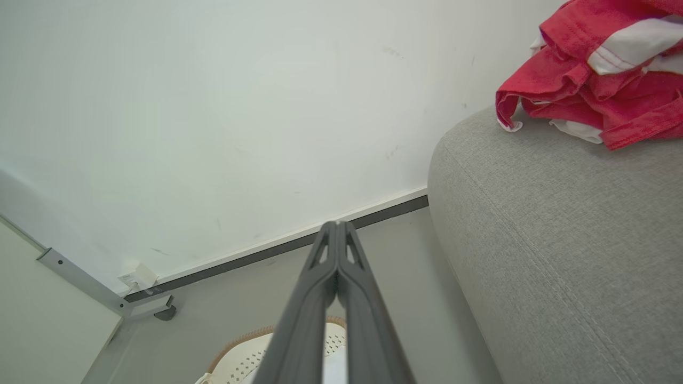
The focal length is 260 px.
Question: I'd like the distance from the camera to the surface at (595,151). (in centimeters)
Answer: 22.3 cm, roughly.

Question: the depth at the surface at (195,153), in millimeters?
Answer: The depth is 668 mm.

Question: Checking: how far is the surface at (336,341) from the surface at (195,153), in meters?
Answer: Approximately 0.574 m.

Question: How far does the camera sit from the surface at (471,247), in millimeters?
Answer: Roughly 297 mm from the viewpoint.

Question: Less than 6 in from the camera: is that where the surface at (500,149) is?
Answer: No.

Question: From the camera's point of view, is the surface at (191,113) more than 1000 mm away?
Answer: No.

